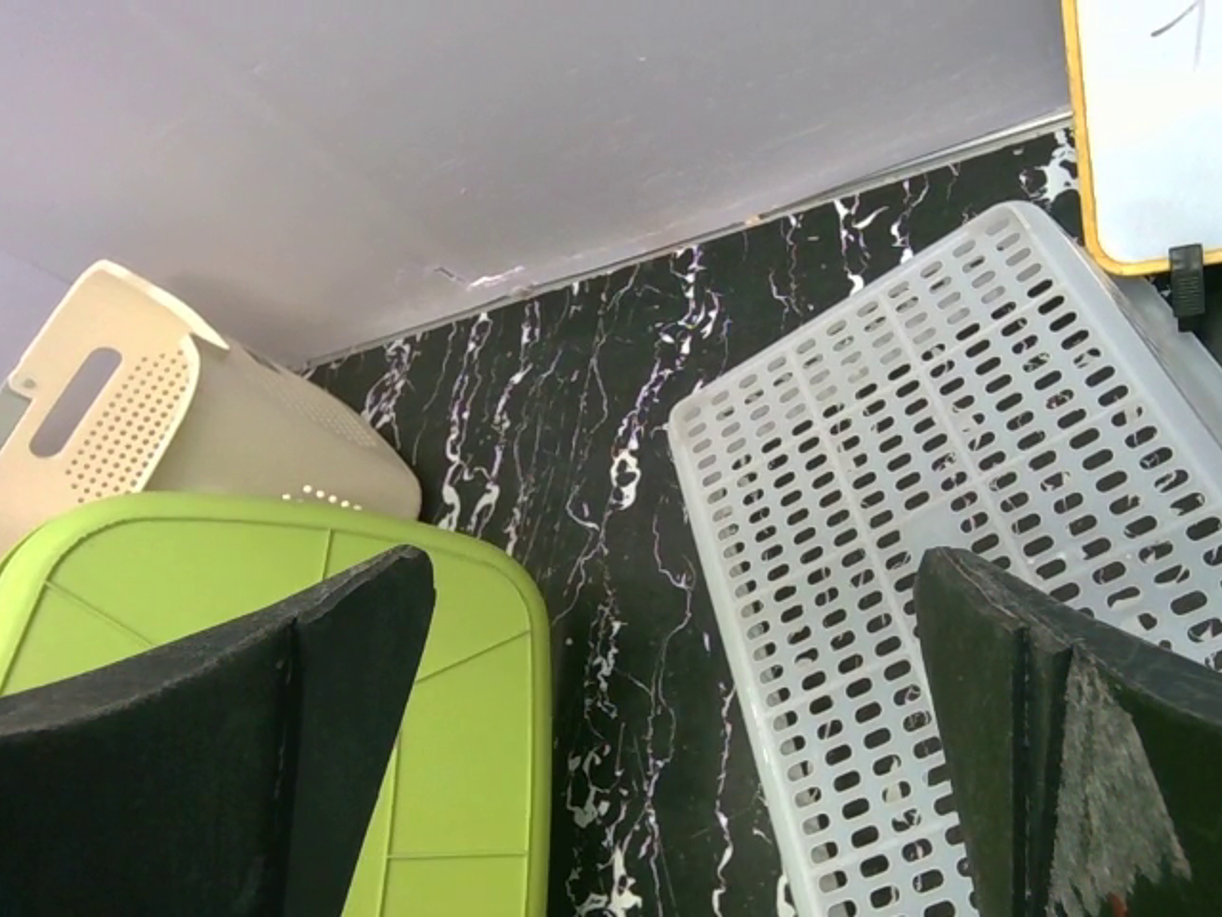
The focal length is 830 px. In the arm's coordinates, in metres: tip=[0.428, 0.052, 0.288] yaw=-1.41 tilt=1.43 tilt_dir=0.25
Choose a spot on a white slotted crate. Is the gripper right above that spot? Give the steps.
White slotted crate: at (982, 419)
Where the gripper would land: (1031, 773)
Error right in the image: about 0.028 m, ignoring height (the point only appears left of the landing spot because of the viewpoint)
Error up in the image: about 0.113 m
Image right, in the arm's axes = (cos(yaw), sin(yaw)) = (cos(-1.41), sin(-1.41)) = (0.160, -0.987)
Image up, in the arm's axes = (-sin(yaw), cos(yaw)) = (0.987, 0.160)
Move = error right * image right + error up * image up = 0.028 * (0.160, -0.987) + 0.113 * (0.987, 0.160) = (0.116, -0.010) m
Target = tip + move = (0.428, 0.052) + (0.116, -0.010) = (0.544, 0.042) m
Length of the move = sqrt(0.116^2 + (-0.010)^2) = 0.116 m
Lined up (within 0.02 m)? 0.116 >= 0.02, so no
